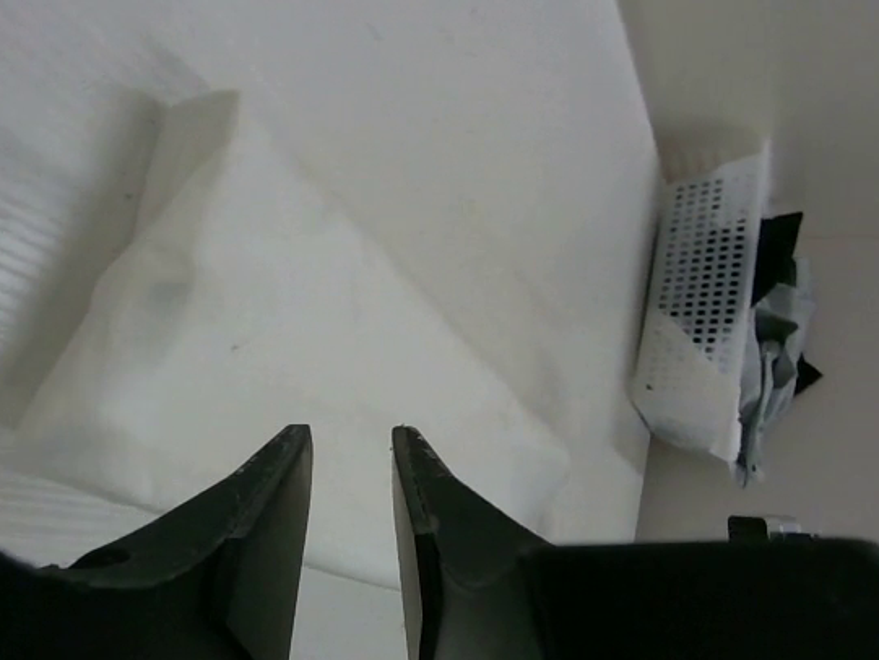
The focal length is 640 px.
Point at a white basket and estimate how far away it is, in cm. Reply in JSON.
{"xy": [696, 321], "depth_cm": 66.2}
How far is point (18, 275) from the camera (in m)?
0.154
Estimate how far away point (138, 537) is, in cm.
8.4
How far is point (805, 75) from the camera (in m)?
0.588
